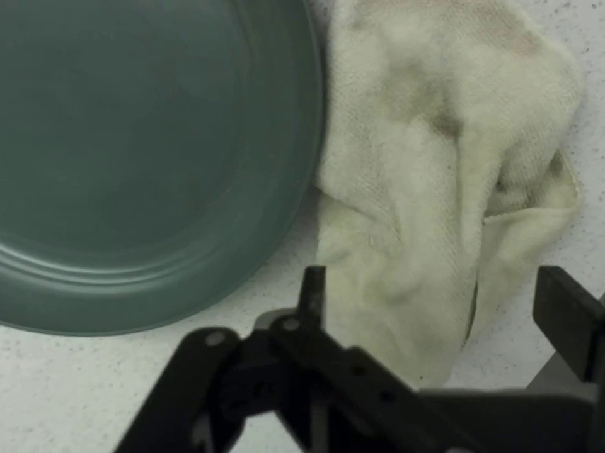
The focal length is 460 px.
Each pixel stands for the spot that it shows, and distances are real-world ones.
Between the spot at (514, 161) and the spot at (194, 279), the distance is 17 cm.
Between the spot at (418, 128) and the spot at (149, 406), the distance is 17 cm.
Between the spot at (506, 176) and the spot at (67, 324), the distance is 24 cm.
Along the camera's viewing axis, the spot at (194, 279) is 26 cm out.
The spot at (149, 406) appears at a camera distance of 9 cm.
